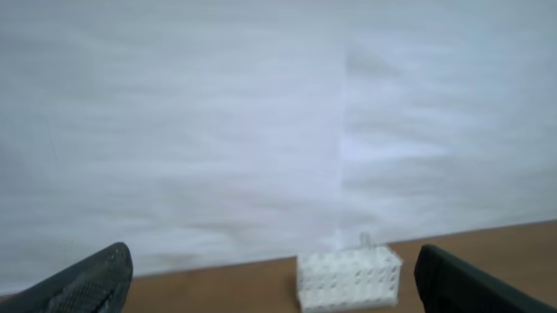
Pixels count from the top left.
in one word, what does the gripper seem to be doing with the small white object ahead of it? approaching
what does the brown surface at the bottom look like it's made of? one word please wood
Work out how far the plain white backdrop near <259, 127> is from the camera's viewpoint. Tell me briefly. 59.5cm.
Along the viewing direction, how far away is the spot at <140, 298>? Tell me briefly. Maybe 56.8cm.
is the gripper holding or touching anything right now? no, the gripper's jaws are open and there's nothing between them.
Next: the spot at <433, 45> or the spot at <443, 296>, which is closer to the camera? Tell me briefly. Should be the spot at <443, 296>.
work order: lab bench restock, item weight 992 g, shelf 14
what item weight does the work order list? the work order lists an item weight of 992 g.
